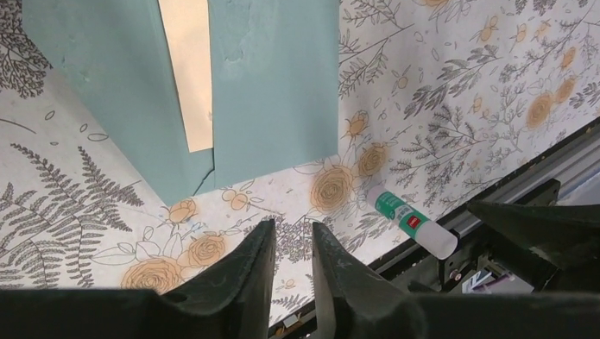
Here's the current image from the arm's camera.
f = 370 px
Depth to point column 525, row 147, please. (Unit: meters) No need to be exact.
0.41 m
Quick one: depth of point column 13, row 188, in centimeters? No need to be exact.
19 cm
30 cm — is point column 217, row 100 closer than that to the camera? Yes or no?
Yes
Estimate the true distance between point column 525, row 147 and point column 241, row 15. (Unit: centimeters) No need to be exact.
36 cm
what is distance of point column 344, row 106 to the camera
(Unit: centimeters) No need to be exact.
27 cm
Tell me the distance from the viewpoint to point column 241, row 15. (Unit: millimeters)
204 mm
